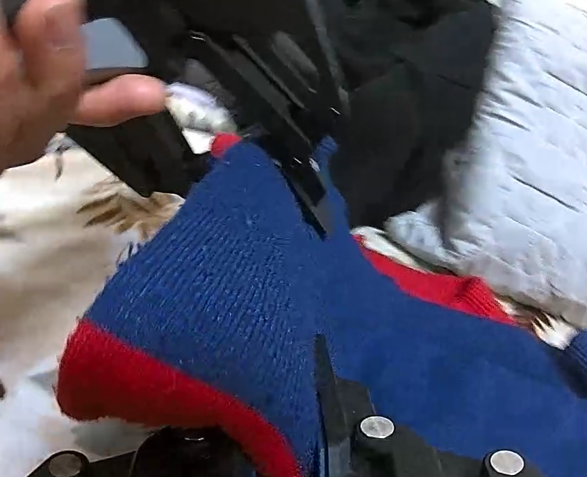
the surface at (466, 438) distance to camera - 179 millimeters
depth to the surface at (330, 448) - 77 millimeters
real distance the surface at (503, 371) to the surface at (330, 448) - 200 millimeters
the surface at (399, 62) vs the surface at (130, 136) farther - The surface at (399, 62)
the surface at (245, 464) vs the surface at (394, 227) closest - The surface at (245, 464)
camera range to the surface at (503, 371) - 230 millimeters
